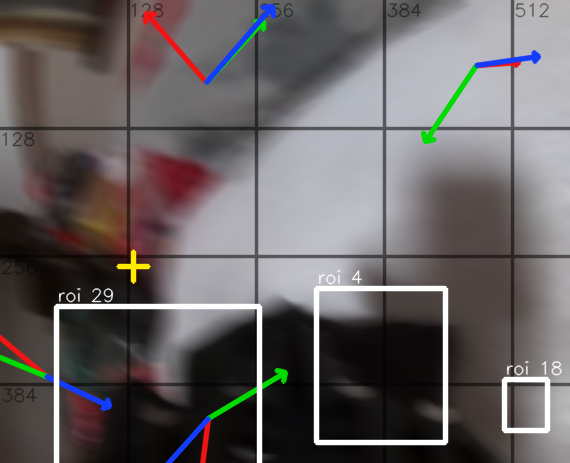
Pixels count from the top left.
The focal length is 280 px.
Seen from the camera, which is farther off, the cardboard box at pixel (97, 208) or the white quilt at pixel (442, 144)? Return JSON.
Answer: {"estimate": "cardboard box"}
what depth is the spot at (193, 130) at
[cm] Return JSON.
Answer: {"estimate_cm": 43.2}
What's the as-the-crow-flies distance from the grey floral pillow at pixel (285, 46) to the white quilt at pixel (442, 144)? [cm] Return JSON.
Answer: {"estimate_cm": 23.3}
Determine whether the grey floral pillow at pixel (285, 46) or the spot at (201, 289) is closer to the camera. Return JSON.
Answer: {"estimate": "grey floral pillow at pixel (285, 46)"}
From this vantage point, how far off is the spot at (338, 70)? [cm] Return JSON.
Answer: {"estimate_cm": 34.3}
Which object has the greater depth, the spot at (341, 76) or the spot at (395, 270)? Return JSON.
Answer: {"estimate": "spot at (341, 76)"}
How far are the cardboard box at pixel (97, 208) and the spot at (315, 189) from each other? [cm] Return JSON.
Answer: {"estimate_cm": 103.5}
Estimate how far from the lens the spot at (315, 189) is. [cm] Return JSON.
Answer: {"estimate_cm": 29.5}
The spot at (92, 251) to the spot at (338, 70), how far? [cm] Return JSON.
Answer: {"estimate_cm": 120.6}
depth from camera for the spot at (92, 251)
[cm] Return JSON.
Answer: {"estimate_cm": 102.5}
